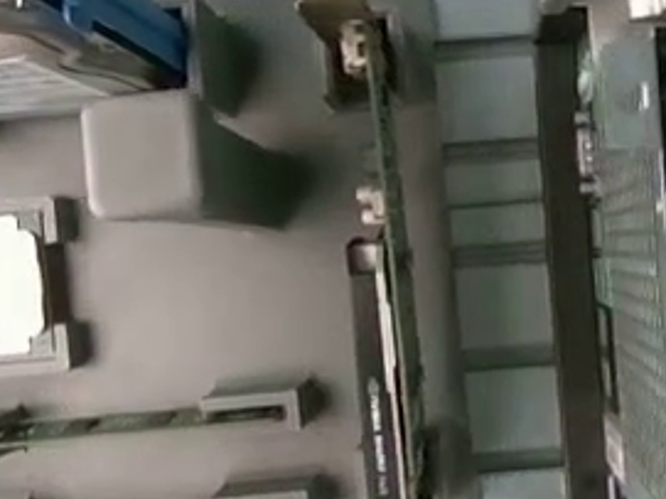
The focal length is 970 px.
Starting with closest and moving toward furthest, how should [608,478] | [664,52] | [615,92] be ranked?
[664,52] → [615,92] → [608,478]

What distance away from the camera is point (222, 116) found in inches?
14.57

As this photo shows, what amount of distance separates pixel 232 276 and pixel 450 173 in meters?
0.09

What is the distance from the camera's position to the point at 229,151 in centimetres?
27.5

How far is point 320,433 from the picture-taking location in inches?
14.45

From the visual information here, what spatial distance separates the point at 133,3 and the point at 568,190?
0.16 metres

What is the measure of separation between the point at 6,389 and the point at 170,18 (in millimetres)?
156

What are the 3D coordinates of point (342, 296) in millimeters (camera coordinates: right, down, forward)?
(5, 17, 366)

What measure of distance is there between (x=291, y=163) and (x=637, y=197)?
158 mm

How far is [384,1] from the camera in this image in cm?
36.7

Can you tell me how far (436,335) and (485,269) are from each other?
32mm

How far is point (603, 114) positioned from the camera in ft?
0.96

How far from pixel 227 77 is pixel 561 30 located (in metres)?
0.12

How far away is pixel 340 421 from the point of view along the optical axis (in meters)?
0.37

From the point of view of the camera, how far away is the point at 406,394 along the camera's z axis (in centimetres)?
29.4

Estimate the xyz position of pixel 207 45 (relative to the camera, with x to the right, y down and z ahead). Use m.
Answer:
(-0.042, -0.071, 0.347)

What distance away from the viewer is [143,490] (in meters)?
0.38

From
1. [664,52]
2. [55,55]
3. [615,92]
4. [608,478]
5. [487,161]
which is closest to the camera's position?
[664,52]

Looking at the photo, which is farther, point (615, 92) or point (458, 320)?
point (458, 320)

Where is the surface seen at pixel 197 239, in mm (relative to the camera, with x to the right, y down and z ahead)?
(-49, -4, 375)

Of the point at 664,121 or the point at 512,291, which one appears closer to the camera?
the point at 664,121

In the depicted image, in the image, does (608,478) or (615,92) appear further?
(608,478)

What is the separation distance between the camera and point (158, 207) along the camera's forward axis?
0.778 ft
